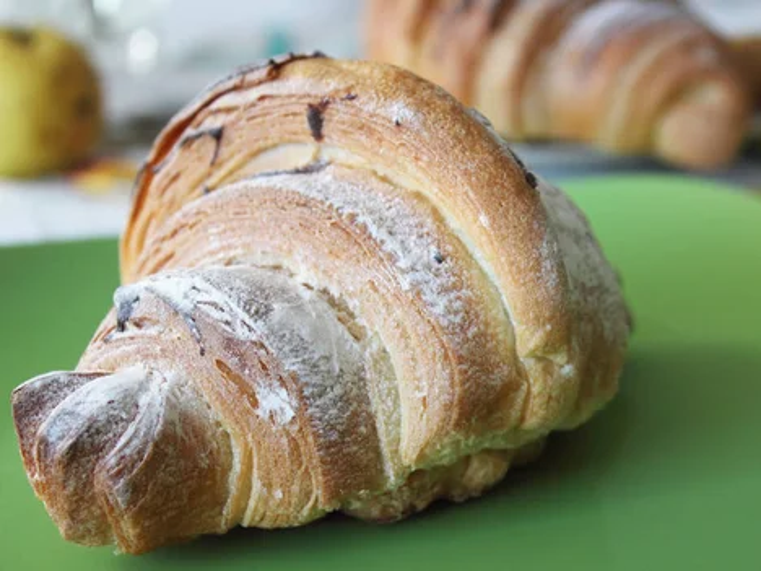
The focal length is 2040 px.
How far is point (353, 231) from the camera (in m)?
0.37
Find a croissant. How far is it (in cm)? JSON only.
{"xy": [326, 318], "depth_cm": 37.1}
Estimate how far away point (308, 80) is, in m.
0.39
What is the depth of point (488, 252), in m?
0.37
